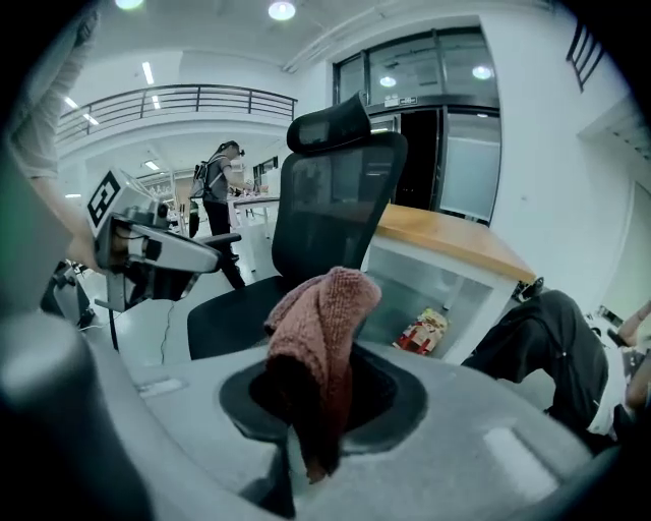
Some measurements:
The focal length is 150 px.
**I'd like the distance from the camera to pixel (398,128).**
2.164 m

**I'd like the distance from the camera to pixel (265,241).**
2.566 m

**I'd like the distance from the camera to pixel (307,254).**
0.530 m

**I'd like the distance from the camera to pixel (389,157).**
0.312 m

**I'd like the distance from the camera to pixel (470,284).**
1.435 m

